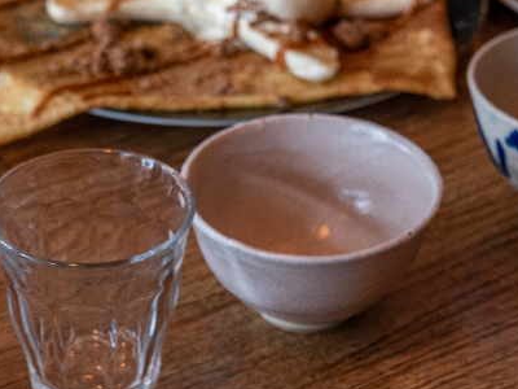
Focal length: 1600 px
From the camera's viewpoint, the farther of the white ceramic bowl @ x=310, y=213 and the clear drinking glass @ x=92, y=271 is the white ceramic bowl.
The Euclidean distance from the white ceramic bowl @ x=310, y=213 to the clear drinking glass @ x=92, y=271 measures 154 mm.
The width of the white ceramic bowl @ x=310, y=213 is 110 mm.
